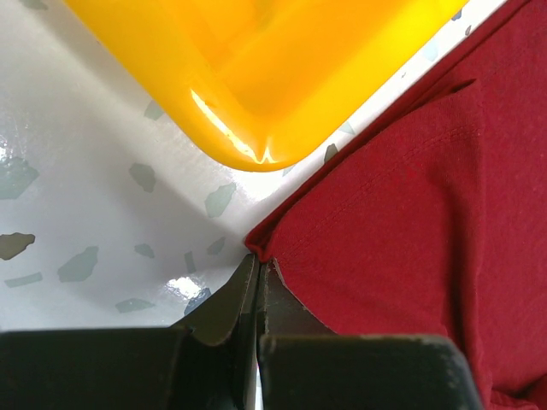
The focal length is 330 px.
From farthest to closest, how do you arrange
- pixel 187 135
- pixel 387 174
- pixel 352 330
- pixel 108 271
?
pixel 352 330, pixel 387 174, pixel 108 271, pixel 187 135

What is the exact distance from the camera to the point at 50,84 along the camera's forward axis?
101 mm

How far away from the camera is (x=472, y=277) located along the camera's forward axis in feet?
0.693

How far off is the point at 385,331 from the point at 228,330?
0.162 metres

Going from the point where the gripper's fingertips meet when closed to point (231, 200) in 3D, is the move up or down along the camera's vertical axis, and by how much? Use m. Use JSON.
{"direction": "up", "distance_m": 0.028}

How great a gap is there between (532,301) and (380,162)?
24.4cm

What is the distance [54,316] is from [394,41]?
5.71 inches

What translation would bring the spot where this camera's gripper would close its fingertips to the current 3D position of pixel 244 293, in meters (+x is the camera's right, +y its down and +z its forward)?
(-0.002, 0.001, -0.049)

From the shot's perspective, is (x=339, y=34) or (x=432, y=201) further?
(x=432, y=201)

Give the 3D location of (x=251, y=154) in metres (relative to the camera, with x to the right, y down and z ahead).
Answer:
(-0.006, -0.011, 0.069)

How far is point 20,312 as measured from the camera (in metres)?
0.118

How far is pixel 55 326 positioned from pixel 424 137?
0.601ft

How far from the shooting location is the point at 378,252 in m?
0.181

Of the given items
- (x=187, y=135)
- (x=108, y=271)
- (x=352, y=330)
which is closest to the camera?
(x=187, y=135)

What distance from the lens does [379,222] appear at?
0.175 metres

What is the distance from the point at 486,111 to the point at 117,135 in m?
0.192

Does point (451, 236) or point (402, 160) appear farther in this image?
point (451, 236)

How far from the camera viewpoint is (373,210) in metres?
0.170

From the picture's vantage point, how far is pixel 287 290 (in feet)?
0.333

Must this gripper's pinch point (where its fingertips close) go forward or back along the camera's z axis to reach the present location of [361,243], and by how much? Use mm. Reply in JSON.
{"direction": "forward", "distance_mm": 25}

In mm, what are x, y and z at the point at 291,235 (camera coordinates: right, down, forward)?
(6, 13, 154)

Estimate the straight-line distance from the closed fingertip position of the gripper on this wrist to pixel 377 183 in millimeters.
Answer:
70

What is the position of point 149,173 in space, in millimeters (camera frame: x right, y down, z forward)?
(-48, -12, 122)

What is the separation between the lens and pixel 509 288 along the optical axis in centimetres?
26.8

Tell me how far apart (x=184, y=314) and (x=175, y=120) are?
11.0cm

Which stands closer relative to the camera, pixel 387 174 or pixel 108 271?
pixel 108 271

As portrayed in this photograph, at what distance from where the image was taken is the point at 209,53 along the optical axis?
0.377ft
